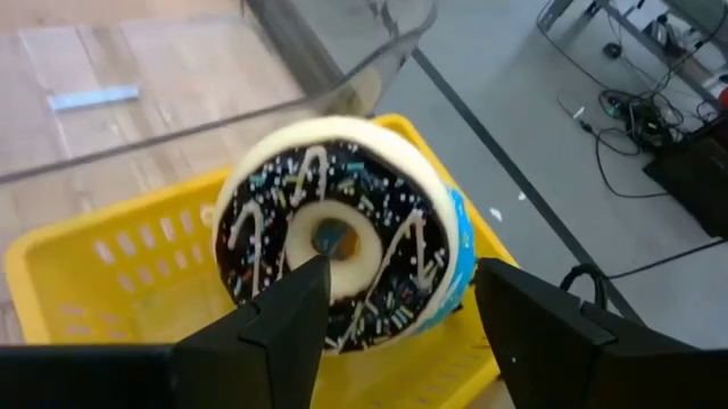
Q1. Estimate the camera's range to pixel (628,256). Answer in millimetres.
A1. 1471 millimetres.

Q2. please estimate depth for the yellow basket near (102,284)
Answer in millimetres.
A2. 127 millimetres.

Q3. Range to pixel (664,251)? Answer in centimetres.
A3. 154.6 centimetres.

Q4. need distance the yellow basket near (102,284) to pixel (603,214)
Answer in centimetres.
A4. 179.3 centimetres.

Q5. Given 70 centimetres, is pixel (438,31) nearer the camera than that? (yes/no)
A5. No.

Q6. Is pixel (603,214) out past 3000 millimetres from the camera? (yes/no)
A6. No.

